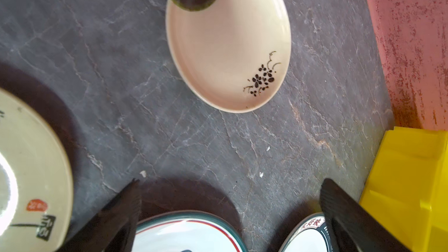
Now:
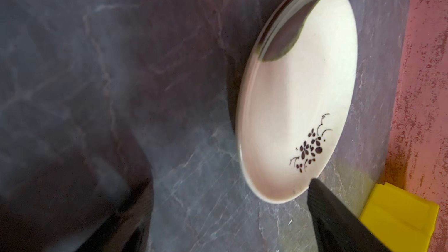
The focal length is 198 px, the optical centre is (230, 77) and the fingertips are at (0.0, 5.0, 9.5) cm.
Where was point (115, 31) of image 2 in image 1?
[79, 0]
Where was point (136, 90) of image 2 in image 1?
[99, 33]
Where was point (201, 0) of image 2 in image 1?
out of view
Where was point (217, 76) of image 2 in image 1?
[155, 24]
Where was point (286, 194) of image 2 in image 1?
[239, 108]
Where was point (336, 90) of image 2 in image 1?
[276, 31]
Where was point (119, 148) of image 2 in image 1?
[95, 68]
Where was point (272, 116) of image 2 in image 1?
[213, 52]
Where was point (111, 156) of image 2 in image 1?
[91, 72]
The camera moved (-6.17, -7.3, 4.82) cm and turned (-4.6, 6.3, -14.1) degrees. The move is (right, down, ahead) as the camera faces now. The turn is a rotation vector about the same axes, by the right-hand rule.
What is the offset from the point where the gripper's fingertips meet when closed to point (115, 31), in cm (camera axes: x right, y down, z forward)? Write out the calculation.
Match in image 1: (79, 0)
Lens distortion: small
Without the rotation = (79, 0) rotated by (4.6, -6.3, 14.1) degrees = (63, -70)
Parallax in y = -70 - 31 = -101 px
Pixels from centre = -70 - 77 = -147 px
Depth = (focal length * move down - pixels from centre * move ahead) / parallax = (198 * (-7.3) - (-147) * 4.82) / (-101) = (-1445.4 - (-708.54)) / (-101) = -736.86 / (-101) = 7.3 cm
Right of the camera = (x - centre x) * depth / focal length = (115 - 230) * 7.3 / 198 = -4.2 cm
Down from the camera = (y - centre y) * depth / focal length = (31 - 77) * 7.3 / 198 = -1.7 cm
Offset = (right, down, depth) - fingertips = (-4.2, -1.7, 7.3) - (0.0, 5.0, 9.5) = (-4.2, -6.7, -2.2) cm
Is that point where the fingertips would close? no
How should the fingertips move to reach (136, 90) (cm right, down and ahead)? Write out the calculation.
Match in image 1: (99, 33)
Lens distortion: small
Without the rotation = (99, 33) rotated by (4.6, -6.3, 14.1) degrees = (80, -26)
Parallax in y = -26 - 90 = -116 px
Pixels from centre = -26 - 77 = -103 px
Depth = (focal length * move down - pixels from centre * move ahead) / parallax = (198 * (-7.3) - (-103) * 4.82) / (-116) = (-1445.4 - (-496.46)) / (-116) = -948.94 / (-116) = 8.2 cm
Right of the camera = (x - centre x) * depth / focal length = (136 - 230) * 8.2 / 198 = -3.9 cm
Down from the camera = (y - centre y) * depth / focal length = (90 - 77) * 8.2 / 198 = 0.5 cm
Offset = (right, down, depth) - fingertips = (-3.9, 0.5, 8.2) - (0.0, 5.0, 9.5) = (-3.9, -4.5, -1.3) cm
Is that point where the fingertips would close? no
